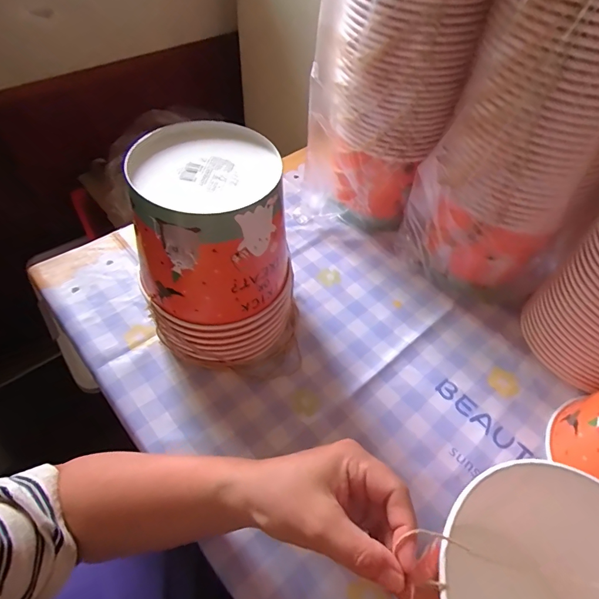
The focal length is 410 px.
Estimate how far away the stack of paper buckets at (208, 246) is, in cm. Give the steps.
Edge pixels: (197, 120), (221, 366)
Physical size ≈ 25.3 cm
Size in the image = √((221 − 197)² + (366 − 120)²) = 247 px
Distance from the camera = focal length × physical size ÷ size in the image = 410 × 25.3 ÷ 247 = 42.0 cm
